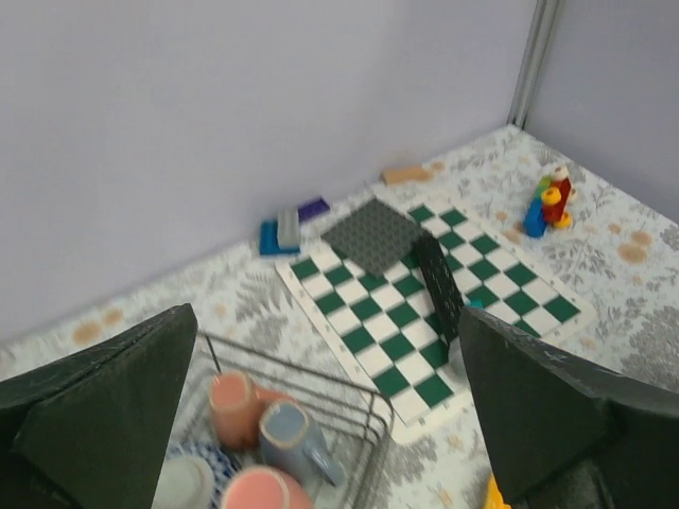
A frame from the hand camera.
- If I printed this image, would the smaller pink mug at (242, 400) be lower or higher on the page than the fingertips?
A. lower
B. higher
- A
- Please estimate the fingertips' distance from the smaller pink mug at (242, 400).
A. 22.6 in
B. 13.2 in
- B
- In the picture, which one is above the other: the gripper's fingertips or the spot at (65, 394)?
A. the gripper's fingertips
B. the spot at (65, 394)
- A
